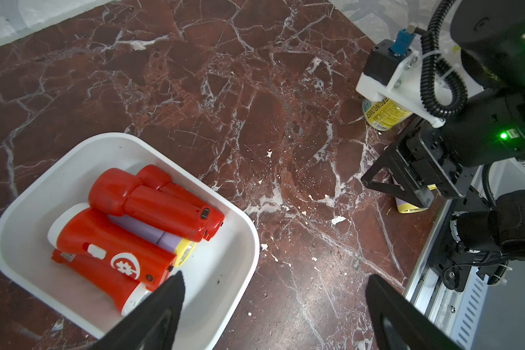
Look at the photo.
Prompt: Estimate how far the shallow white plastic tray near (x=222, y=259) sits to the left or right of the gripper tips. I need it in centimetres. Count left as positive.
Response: 7.4

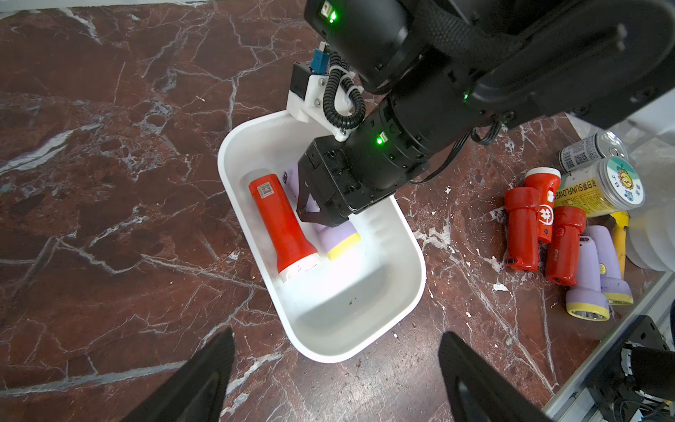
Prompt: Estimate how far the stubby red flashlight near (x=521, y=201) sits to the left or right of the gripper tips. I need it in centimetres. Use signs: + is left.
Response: -29.7

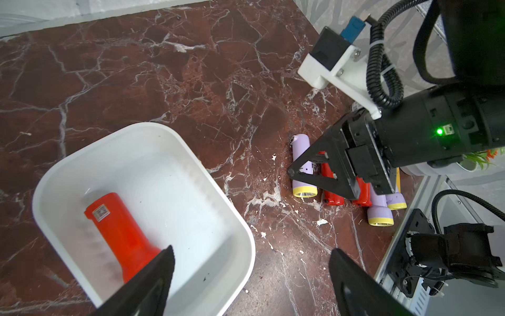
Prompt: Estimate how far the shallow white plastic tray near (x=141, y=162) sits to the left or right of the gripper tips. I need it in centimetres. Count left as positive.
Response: 17.6

